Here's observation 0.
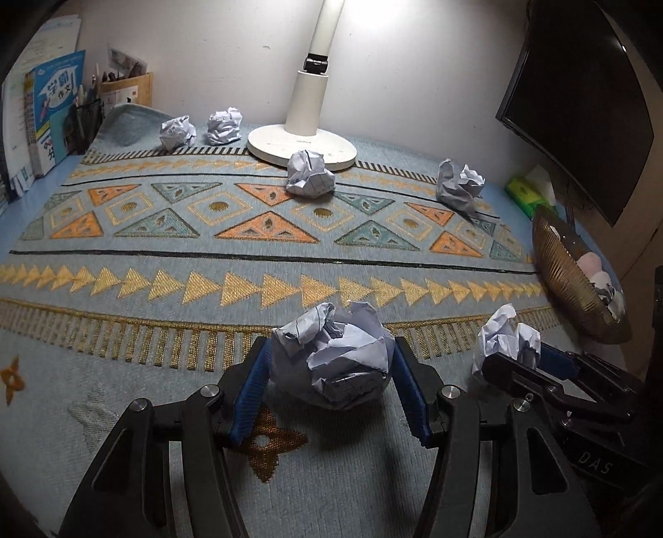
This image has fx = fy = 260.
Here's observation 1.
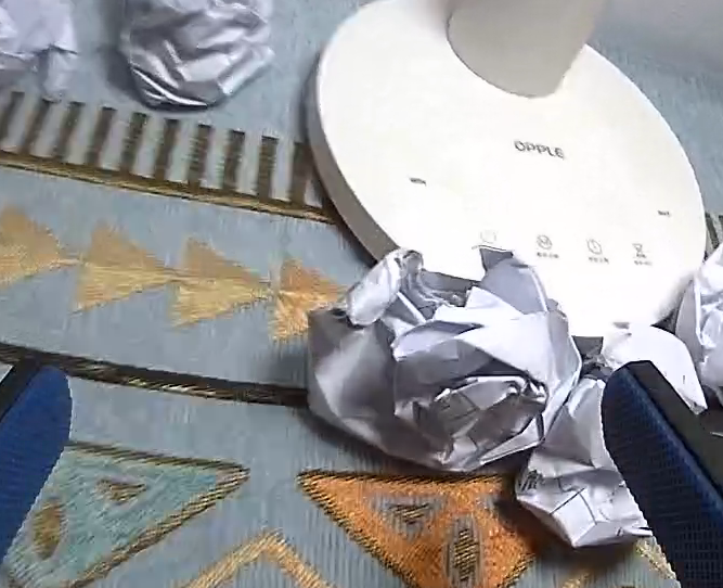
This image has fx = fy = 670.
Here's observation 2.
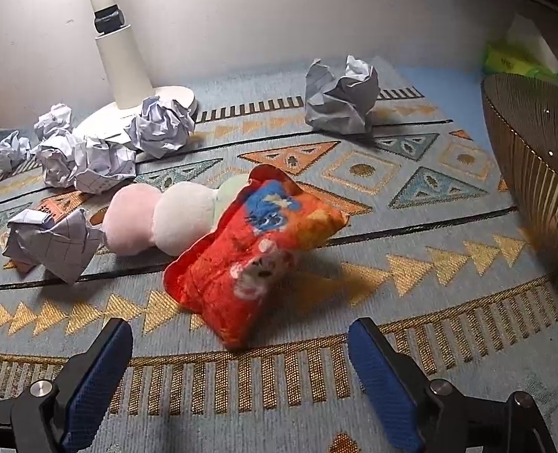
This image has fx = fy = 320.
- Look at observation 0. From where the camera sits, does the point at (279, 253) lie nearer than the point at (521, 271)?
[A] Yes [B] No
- [A]
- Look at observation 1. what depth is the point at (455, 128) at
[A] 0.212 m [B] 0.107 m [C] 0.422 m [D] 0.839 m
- [A]
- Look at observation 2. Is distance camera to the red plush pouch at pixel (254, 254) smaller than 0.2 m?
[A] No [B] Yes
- [B]
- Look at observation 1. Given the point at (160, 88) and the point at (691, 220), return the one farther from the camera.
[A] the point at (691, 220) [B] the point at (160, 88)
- [A]
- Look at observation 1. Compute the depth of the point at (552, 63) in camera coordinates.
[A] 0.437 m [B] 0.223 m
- [B]
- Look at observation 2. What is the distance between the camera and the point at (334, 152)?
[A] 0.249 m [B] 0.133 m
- [A]
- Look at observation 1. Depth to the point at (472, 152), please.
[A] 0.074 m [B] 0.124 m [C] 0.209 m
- [C]
